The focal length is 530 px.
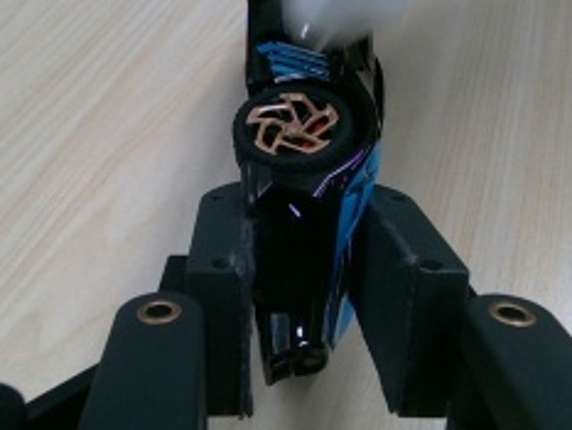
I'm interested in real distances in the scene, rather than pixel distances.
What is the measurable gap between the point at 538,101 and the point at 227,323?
159 millimetres

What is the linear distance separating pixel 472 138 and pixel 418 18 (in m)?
0.072

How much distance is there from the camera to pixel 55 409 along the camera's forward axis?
0.201 feet

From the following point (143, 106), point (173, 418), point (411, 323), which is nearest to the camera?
point (173, 418)

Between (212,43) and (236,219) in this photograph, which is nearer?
(236,219)

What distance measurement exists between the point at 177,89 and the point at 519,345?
16.7 centimetres

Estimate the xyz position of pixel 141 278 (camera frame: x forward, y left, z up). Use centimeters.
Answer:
(15.3, 4.2, -1.8)

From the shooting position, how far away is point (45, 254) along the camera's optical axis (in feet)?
0.525

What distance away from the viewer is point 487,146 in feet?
0.582

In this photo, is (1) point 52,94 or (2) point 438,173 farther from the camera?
(1) point 52,94

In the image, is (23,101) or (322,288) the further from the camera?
(23,101)

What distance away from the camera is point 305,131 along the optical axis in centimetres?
8.2

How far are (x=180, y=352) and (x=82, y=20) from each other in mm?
220

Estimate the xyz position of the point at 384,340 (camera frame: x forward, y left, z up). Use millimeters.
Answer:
(83, -15, -19)

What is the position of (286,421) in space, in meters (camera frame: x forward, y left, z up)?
(0.128, 0.000, -0.049)

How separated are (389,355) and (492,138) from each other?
12.0 cm

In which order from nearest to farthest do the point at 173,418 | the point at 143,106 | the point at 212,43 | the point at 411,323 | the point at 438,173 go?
the point at 173,418, the point at 411,323, the point at 438,173, the point at 143,106, the point at 212,43

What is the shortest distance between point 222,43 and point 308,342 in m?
0.163

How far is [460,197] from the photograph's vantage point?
165mm

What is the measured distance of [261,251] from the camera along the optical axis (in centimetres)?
8.7

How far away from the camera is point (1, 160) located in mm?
185

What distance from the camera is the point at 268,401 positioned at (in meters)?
0.131

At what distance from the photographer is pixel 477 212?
16.2 centimetres
